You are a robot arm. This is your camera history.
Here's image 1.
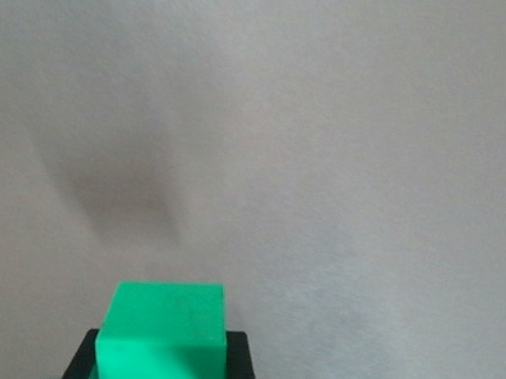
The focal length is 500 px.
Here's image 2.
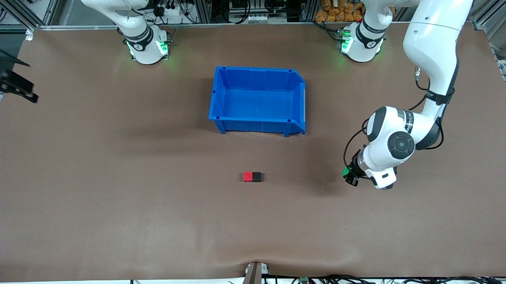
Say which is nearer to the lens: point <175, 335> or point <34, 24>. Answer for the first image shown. point <175, 335>
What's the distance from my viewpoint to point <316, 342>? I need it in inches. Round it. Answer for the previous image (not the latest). 9
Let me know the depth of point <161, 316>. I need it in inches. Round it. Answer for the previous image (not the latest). 6
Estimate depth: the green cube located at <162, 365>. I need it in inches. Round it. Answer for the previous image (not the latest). 5
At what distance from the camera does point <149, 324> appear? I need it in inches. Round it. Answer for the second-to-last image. 5
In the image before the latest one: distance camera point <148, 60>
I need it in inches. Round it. 8
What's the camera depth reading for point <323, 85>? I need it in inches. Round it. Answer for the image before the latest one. 8
